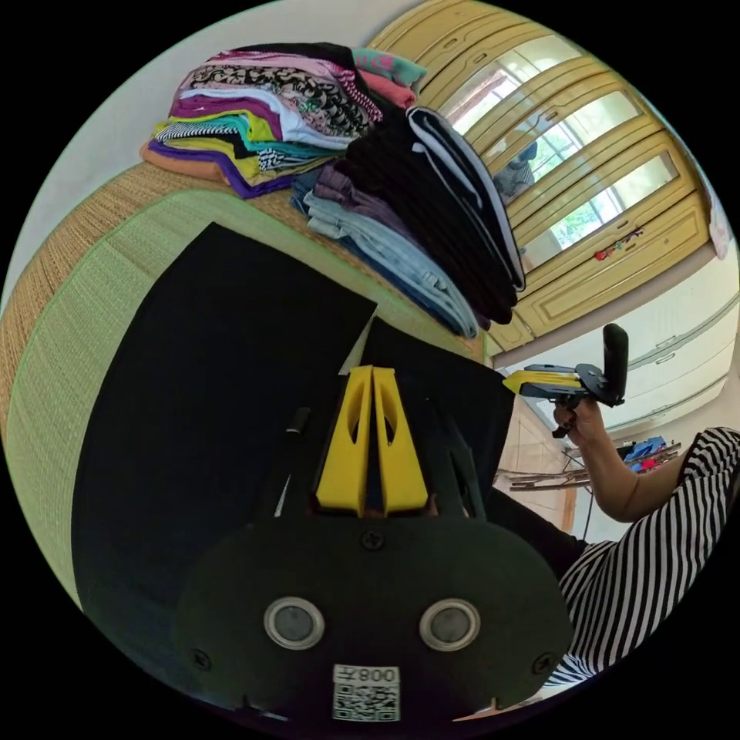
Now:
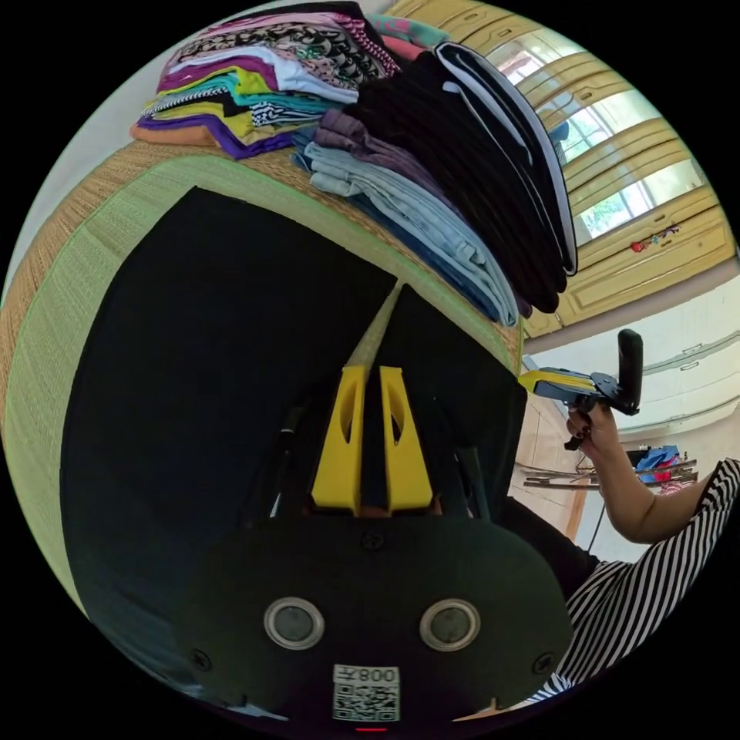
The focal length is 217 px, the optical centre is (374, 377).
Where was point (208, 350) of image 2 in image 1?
[236, 357]
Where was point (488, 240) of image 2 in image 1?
[447, 269]
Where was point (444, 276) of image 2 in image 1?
[414, 300]
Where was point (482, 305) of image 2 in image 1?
[447, 322]
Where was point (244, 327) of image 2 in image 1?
[264, 340]
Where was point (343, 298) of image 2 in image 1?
[336, 320]
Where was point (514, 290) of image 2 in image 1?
[473, 308]
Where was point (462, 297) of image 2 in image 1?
[429, 317]
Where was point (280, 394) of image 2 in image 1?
[292, 390]
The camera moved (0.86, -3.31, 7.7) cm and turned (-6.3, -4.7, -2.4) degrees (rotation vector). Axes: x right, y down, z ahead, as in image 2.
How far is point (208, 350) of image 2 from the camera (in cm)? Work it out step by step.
Same point in image 1: (236, 357)
Lens distortion: too large to triangulate
Estimated depth ≈ 17.5 cm
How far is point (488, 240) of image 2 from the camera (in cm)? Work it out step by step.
Same point in image 1: (447, 269)
Lens distortion: too large to triangulate
Estimated depth ≈ 26.7 cm
